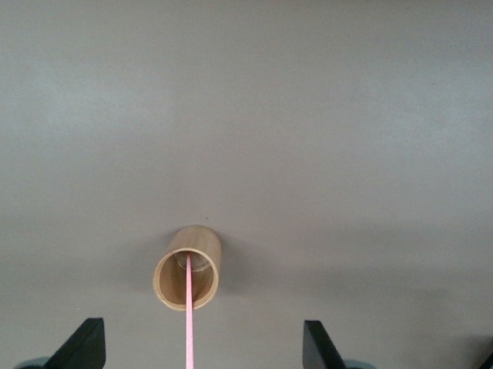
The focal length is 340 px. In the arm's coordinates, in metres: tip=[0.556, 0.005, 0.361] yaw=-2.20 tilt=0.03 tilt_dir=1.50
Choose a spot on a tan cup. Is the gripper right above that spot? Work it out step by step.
Tan cup: at (199, 241)
Going straight down, the gripper lands at: (226, 213)
Error right in the image ≈ -0.033 m
Error up in the image ≈ -0.023 m
Image right, in the arm's axes = (cos(yaw), sin(yaw)) = (cos(-2.20), sin(-2.20)) = (-0.589, -0.808)
Image up, in the arm's axes = (-sin(yaw), cos(yaw)) = (0.808, -0.589)
Move = error right × image right + error up × image up = -0.033 × (-0.589, -0.808) + (-0.023) × (0.808, -0.589) = (0.001, 0.040) m
Target = tip + move = (0.556, 0.005) + (0.001, 0.040) = (0.557, 0.045) m
Length of the move = √(0.001² + 0.040²) = 0.040 m
Lined up (within 0.02 m)? 0.040 ≥ 0.02, so no
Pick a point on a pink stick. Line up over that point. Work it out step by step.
Pink stick: at (189, 361)
Going straight down, the gripper lands at: (226, 213)
Error right in the image ≈ -0.034 m
Error up in the image ≈ -0.126 m
Image right, in the arm's axes = (cos(yaw), sin(yaw)) = (cos(-2.20), sin(-2.20)) = (-0.589, -0.808)
Image up, in the arm's axes = (-sin(yaw), cos(yaw)) = (0.808, -0.589)
Move = error right × image right + error up × image up = -0.034 × (-0.589, -0.808) + (-0.126) × (0.808, -0.589) = (-0.082, 0.102) m
Target = tip + move = (0.556, 0.005) + (-0.082, 0.102) = (0.474, 0.107) m
Length of the move = √((-0.082)² + 0.102²) = 0.131 m
Already lined up (within 0.02 m)? 0.131 ≥ 0.02, so no
